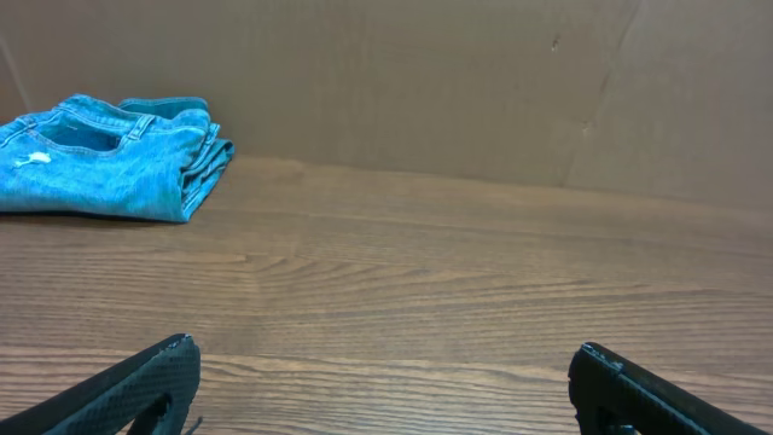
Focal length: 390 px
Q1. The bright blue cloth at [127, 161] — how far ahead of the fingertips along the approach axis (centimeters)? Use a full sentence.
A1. The axial distance from the jaws to the bright blue cloth at [127, 161] is 33.9 centimeters.

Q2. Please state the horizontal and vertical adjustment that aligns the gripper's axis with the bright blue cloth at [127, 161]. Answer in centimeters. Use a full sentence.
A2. The in-plane displacement from the gripper axis to the bright blue cloth at [127, 161] amounts to 28.5 centimeters to the left and 5.9 centimeters down.

